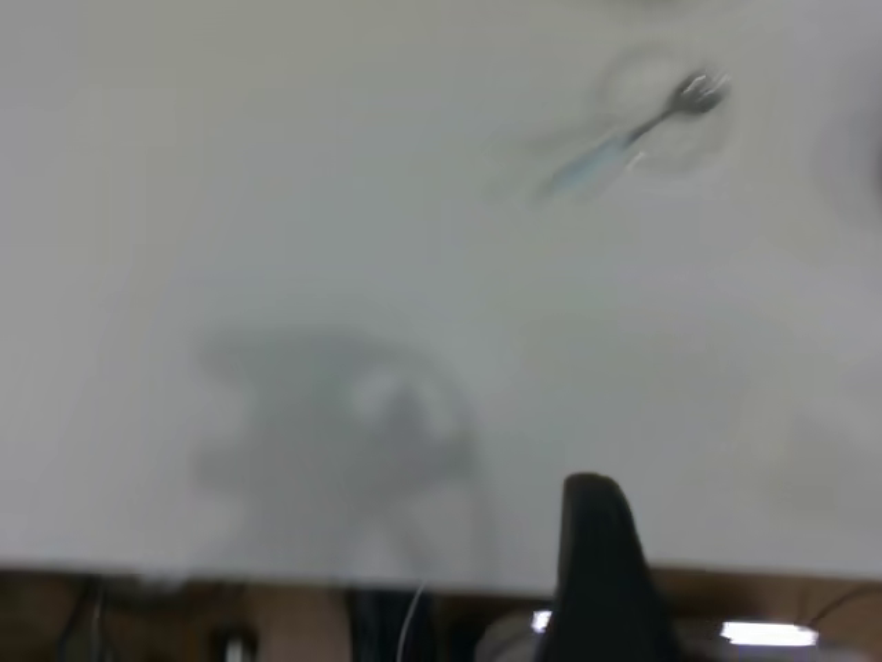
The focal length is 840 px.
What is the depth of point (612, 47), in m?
0.56
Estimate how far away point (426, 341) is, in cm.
53.7
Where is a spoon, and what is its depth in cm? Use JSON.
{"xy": [703, 90], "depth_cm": 56.0}
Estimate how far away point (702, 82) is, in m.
0.56
